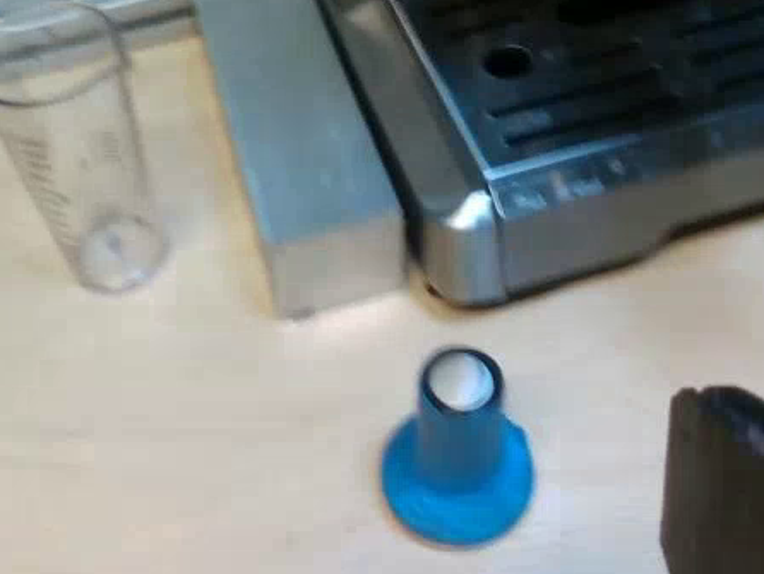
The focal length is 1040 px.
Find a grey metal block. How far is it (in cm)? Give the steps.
Location: (293, 120)
Endpoints: (213, 68), (330, 36)
Apparent size = sqrt((330 - 213)^2 + (68 - 36)^2) = 121 px
Physical size: about 5.0 cm
Depth = focal length * physical size / apparent size = 1040 * 5.0 / 121 = 43.0 cm
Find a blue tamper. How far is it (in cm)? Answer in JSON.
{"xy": [456, 449], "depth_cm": 30.9}
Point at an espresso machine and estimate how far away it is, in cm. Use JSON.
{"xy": [602, 103], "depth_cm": 37.9}
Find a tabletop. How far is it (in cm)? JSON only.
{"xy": [105, 446], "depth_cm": 37.8}
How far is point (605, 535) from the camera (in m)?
0.335
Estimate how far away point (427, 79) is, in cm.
40.0
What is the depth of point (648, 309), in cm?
38.6
